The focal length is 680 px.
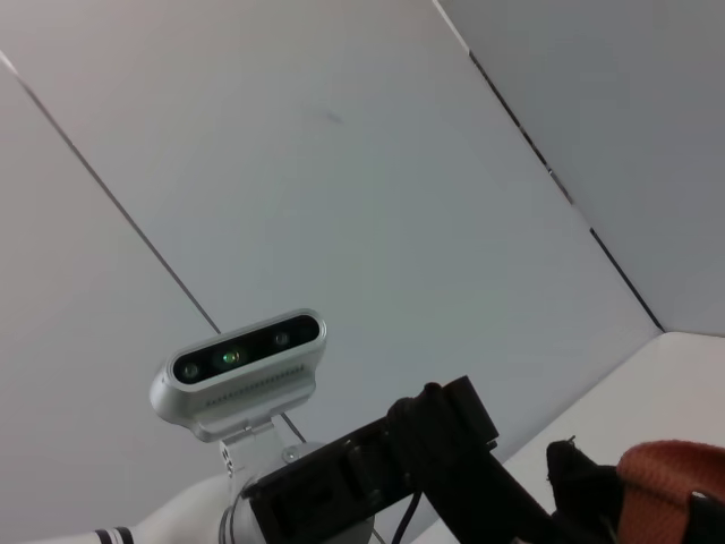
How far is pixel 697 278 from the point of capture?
2.225ft

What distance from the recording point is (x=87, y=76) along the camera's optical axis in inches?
28.00

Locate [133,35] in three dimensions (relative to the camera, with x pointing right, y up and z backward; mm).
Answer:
(-245, 246, -716)

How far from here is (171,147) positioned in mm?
725

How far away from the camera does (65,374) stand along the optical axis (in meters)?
0.72

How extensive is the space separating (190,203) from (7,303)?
0.21 m

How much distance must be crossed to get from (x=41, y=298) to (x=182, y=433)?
7.93 inches

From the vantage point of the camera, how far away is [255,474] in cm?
33.8

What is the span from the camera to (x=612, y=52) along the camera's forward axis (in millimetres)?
572

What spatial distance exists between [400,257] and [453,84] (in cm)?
20.2

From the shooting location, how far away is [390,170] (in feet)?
2.49

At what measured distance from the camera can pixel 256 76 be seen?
0.73m

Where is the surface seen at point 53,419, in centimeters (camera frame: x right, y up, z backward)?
(-32.7, -15.1, -71.6)

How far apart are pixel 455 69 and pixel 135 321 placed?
443mm

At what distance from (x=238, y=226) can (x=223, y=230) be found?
0.053ft

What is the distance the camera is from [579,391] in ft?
2.61

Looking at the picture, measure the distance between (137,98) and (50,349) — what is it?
10.84 inches

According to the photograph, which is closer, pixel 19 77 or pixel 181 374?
pixel 181 374

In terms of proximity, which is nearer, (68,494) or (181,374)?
(181,374)

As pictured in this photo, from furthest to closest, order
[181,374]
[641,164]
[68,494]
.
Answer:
[68,494] > [641,164] > [181,374]

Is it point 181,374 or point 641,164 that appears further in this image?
point 641,164

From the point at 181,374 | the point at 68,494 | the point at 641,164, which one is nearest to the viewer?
the point at 181,374

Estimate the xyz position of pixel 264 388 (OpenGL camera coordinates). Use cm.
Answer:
(-5.4, -5.8, -34.9)
